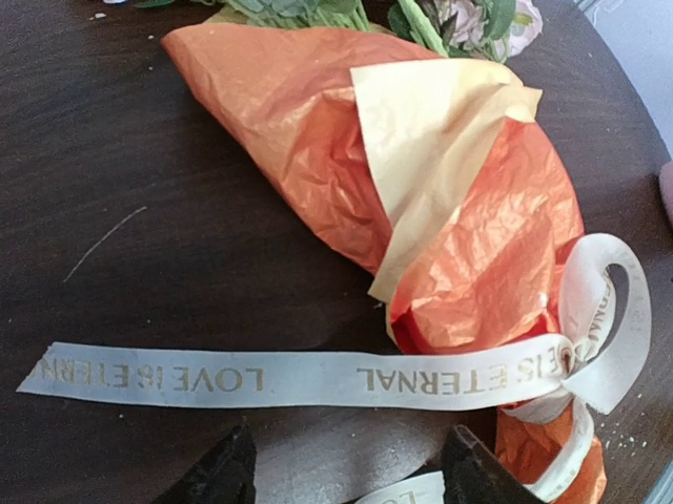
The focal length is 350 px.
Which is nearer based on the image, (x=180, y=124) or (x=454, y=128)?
(x=454, y=128)

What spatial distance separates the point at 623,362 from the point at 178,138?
258 millimetres

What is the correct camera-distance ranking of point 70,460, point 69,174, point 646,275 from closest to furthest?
point 70,460 < point 69,174 < point 646,275

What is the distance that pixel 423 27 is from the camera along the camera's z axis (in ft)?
0.542

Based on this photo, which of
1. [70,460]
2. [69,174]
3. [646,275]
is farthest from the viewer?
[646,275]

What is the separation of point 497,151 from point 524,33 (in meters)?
0.200

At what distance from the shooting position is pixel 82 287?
133 millimetres

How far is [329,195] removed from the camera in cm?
15.3

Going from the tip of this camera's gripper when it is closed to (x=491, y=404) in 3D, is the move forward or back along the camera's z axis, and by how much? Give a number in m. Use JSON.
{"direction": "forward", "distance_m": 0.030}

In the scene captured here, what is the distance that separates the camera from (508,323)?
0.125 m

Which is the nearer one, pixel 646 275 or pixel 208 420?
pixel 208 420

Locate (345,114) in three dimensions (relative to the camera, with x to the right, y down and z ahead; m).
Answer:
(0.000, -0.056, 0.126)

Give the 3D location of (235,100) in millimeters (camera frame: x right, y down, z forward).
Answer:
(-41, -60, 117)

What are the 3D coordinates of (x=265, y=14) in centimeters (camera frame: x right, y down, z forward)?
(-4.4, -13.7, 15.9)

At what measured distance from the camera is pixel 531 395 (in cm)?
12.4

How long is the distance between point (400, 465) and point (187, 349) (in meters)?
0.117

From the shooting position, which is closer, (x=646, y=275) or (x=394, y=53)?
(x=394, y=53)

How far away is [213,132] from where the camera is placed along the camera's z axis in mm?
171

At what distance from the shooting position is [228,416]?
14.0 cm

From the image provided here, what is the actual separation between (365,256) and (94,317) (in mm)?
131

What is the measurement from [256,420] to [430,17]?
0.249 metres

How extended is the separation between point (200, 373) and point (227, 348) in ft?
0.056

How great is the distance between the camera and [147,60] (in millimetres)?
169

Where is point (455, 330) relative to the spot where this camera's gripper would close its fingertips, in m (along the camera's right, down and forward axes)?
(0.041, -0.027, 0.036)

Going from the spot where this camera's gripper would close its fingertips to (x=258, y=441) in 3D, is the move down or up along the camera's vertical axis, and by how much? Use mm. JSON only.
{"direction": "down", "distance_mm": 27}

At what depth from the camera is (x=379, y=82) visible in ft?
0.401

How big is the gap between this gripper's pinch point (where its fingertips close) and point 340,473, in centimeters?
7.2
